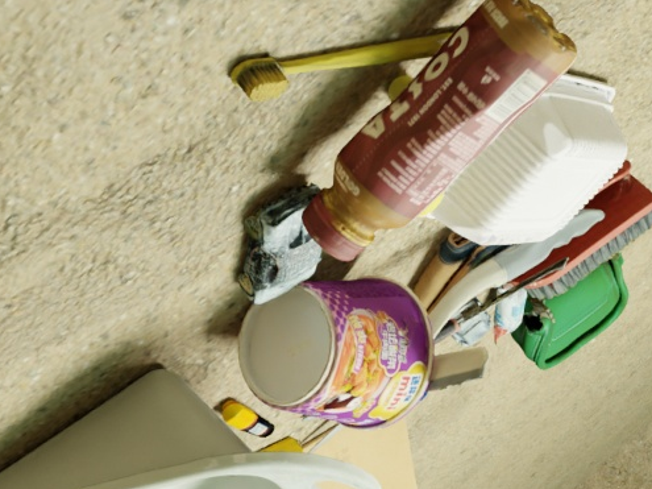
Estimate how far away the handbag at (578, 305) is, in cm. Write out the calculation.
Edge pixels: (511, 335), (622, 263)
Real span across the view ≈ 13.5 cm
Span in the image = √((622 - 511)² + (335 - 263)²) = 132 px
Focal length ≈ 1210 px
Depth = focal length · real span / span in the image = 1210 · 13.5 / 132 = 123.8 cm
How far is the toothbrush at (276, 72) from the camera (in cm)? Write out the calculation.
Edge pixels: (230, 76), (440, 47)
Real span across the view ≈ 11.2 cm
Span in the image = √((440 - 230)² + (76 - 47)²) = 212 px
Depth = focal length · real span / span in the image = 1210 · 11.2 / 212 = 63.9 cm
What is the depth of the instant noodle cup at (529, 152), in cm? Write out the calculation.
Edge pixels: (461, 236), (613, 89)
Real span across the view ≈ 15.2 cm
Span in the image = √((613 - 461)² + (236 - 89)²) = 211 px
Depth = focal length · real span / span in the image = 1210 · 15.2 / 211 = 87.2 cm
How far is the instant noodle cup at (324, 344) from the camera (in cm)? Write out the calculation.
Edge pixels: (238, 353), (433, 353)
Real span across the view ≈ 13.2 cm
Span in the image = 433 - 238 = 195 px
Depth = focal length · real span / span in the image = 1210 · 13.2 / 195 = 81.9 cm
